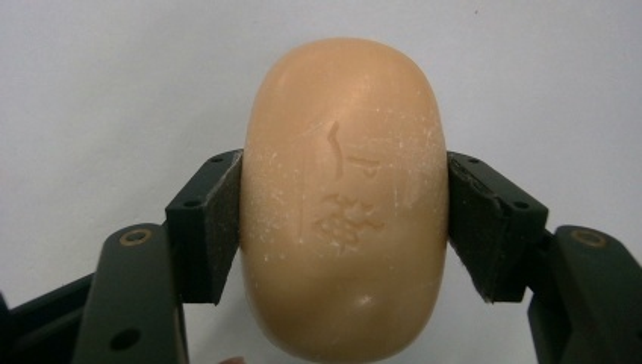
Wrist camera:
### Estimate depth: the tan soap bar at pixel (344, 205). Roughly is fine.
8 cm

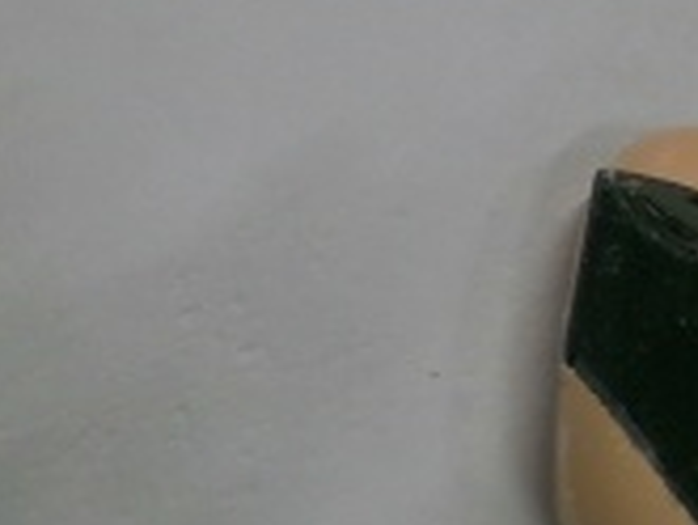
### Estimate depth: the spot at (497, 510). Roughly is fine.
16 cm

